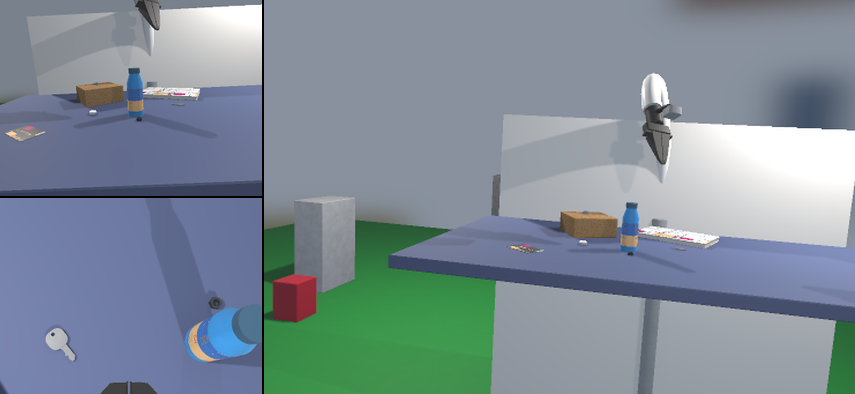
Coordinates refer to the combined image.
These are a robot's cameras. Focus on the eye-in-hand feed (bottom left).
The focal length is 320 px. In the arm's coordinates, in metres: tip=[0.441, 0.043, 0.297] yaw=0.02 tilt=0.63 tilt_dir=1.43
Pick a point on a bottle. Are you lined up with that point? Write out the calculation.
Bottle: at (229, 332)
Where the gripper would land, going straight down: (103, 385)
Gap right in the image ≈ 0.097 m
Gap up in the image ≈ 0.040 m
Image right, in the arm's axes = (cos(yaw), sin(yaw)) = (cos(0.02), sin(0.02)) = (1.000, 0.020)
Image up, in the arm's axes = (-sin(yaw), cos(yaw)) = (-0.020, 1.000)
Move = gap right · image right + gap up · image up = 0.097 · (1.000, 0.020) + 0.040 · (-0.020, 1.000) = (0.096, 0.042) m
New position = tip + move = (0.441, 0.043) + (0.096, 0.042) = (0.537, 0.085) m
Distance to move = √(0.096² + 0.042²) = 0.105 m
Lined up (within 0.02 m)? 0.105 ≥ 0.02, so no
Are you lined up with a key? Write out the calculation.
Key: at (59, 342)
Where the gripper would land, going straight down: (103, 385)
Gap right in the image ≈ -0.048 m
Gap up in the image ≈ 0.044 m
Image right, in the arm's axes = (cos(yaw), sin(yaw)) = (cos(0.02), sin(0.02)) = (1.000, 0.020)
Image up, in the arm's axes = (-sin(yaw), cos(yaw)) = (-0.020, 1.000)
Move = gap right · image right + gap up · image up = -0.048 · (1.000, 0.020) + 0.044 · (-0.020, 1.000) = (-0.049, 0.043) m
New position = tip + move = (0.441, 0.043) + (-0.049, 0.043) = (0.392, 0.086) m
Distance to move = √((-0.049)² + 0.043²) = 0.065 m
Lined up (within 0.02 m)? 0.065 ≥ 0.02, so no
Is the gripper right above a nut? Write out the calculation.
Nut: at (218, 302)
Where the gripper would land, going straight down: (103, 385)
Gap right in the image ≈ 0.133 m
Gap up in the image ≈ 0.092 m
Image right, in the arm's axes = (cos(yaw), sin(yaw)) = (cos(0.02), sin(0.02)) = (1.000, 0.020)
Image up, in the arm's axes = (-sin(yaw), cos(yaw)) = (-0.020, 1.000)
Move = gap right · image right + gap up · image up = 0.133 · (1.000, 0.020) + 0.092 · (-0.020, 1.000) = (0.131, 0.095) m
New position = tip + move = (0.441, 0.043) + (0.131, 0.095) = (0.572, 0.138) m
Distance to move = √(0.131² + 0.095²) = 0.162 m
Lined up (within 0.02 m)? 0.162 ≥ 0.02, so no
